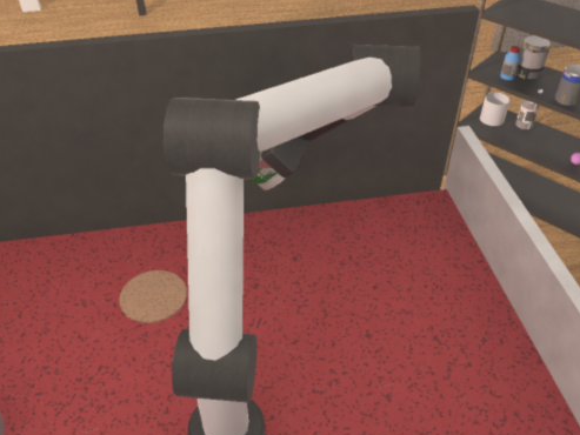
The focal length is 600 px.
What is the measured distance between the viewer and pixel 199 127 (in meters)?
0.51

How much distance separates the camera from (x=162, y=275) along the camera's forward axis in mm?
916

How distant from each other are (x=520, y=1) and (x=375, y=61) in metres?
1.60

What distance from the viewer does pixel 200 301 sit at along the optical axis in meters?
0.57

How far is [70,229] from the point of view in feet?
3.50

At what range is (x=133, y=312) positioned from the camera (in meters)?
0.86

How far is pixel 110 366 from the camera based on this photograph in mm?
800

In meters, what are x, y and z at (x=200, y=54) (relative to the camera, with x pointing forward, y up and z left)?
(0.888, 0.239, 0.132)

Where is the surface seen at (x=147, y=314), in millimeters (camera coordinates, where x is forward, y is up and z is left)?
(860, -141, 207)

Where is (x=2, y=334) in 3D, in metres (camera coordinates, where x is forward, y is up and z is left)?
(0.839, -0.166, 0.408)

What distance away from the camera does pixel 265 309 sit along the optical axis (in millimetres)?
871

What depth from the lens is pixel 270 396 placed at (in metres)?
0.77

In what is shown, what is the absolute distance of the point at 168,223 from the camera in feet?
3.31
